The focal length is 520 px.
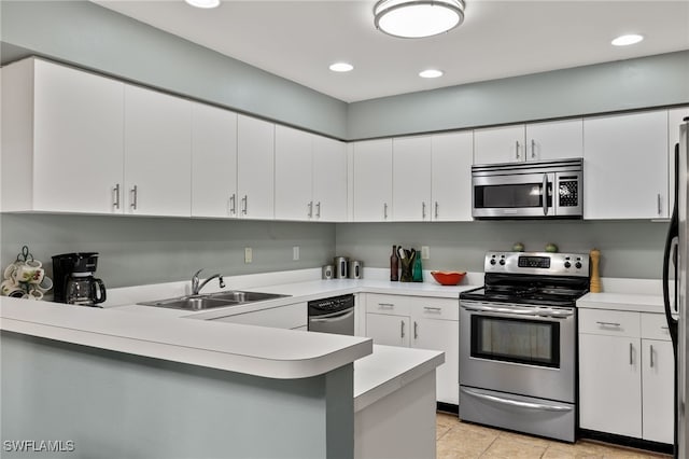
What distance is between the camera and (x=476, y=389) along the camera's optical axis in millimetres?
3598

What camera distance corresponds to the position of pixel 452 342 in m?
3.74

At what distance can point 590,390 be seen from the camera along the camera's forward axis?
10.7 feet

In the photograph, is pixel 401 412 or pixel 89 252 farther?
pixel 89 252

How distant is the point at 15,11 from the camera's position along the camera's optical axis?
90.1 inches

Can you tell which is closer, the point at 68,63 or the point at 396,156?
the point at 68,63

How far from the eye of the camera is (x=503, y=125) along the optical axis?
3857mm

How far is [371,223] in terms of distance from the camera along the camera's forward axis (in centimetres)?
477

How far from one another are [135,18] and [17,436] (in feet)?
6.77

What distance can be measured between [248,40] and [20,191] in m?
1.47

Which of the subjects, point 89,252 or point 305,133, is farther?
point 305,133

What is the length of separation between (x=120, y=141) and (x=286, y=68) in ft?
4.40

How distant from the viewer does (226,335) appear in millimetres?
1323

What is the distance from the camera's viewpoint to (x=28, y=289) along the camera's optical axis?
8.20ft

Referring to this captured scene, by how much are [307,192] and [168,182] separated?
4.40 feet

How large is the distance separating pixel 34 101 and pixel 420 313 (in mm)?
2740

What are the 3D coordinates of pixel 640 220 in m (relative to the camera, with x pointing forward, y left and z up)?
(3.59, -2.04, 0.06)

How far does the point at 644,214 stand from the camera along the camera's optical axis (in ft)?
11.0

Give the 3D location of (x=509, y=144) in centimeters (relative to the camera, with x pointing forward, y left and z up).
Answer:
(383, -121, 62)

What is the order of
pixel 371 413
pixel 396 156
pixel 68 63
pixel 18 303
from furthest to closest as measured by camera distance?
pixel 396 156 > pixel 68 63 > pixel 18 303 > pixel 371 413

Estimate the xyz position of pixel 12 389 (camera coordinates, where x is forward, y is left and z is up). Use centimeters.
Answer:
(187, 119, -57)

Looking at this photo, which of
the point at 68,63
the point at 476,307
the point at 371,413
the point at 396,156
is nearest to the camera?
the point at 371,413

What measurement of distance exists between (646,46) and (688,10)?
20.6 inches
